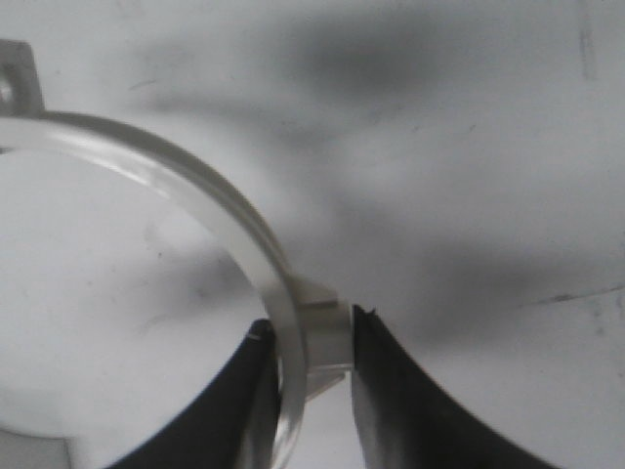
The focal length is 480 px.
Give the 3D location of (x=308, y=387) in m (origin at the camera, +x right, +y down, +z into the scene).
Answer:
(0.000, 0.040, 0.117)

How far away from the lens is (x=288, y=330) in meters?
0.111

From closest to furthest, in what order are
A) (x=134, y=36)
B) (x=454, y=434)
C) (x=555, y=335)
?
(x=454, y=434)
(x=134, y=36)
(x=555, y=335)

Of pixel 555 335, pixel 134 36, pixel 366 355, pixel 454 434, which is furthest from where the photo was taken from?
pixel 555 335

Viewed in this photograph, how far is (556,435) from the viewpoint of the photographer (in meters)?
0.199

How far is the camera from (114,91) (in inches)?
6.53

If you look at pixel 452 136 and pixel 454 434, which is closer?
pixel 454 434

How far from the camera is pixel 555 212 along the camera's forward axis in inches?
7.11

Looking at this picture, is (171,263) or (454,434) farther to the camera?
(171,263)

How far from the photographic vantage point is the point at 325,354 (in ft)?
0.375

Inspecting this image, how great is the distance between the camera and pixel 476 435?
6.7 cm

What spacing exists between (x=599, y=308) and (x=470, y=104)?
3.74 inches

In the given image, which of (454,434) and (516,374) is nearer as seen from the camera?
(454,434)

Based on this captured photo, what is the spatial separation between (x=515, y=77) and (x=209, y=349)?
0.491 feet

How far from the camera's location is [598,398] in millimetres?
196

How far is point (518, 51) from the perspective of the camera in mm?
169

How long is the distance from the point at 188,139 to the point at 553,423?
7.18 inches

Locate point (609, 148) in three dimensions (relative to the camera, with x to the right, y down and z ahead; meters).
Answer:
(0.109, -0.027, 0.176)

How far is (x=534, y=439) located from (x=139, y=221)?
18.0 cm

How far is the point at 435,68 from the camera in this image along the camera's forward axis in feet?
0.554

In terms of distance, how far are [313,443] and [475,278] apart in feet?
0.303

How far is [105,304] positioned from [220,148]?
0.073 metres

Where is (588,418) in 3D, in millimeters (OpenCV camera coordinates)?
(114, 80, 198)
